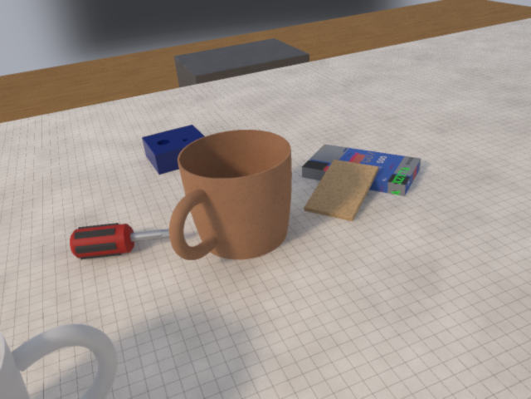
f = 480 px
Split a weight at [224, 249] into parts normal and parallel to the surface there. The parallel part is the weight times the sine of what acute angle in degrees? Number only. 80
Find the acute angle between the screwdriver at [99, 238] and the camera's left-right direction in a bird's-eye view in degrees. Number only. 5
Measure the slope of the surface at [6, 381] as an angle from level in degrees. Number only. 89
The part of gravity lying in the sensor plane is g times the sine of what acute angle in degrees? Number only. 59
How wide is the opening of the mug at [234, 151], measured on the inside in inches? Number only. 3
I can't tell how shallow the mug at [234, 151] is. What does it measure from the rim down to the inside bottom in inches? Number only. 3
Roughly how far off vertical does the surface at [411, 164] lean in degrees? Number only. 89
